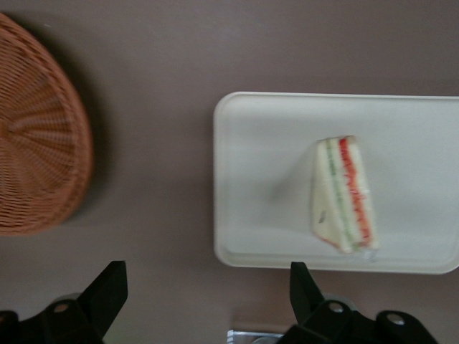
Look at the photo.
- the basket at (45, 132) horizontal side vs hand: Left.
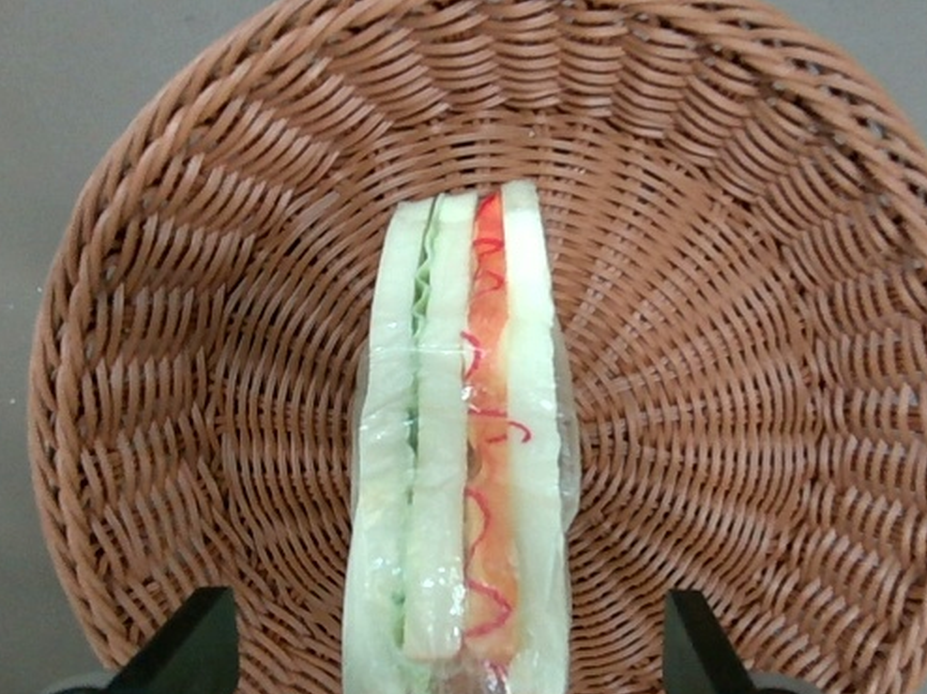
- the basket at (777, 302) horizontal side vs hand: Right.
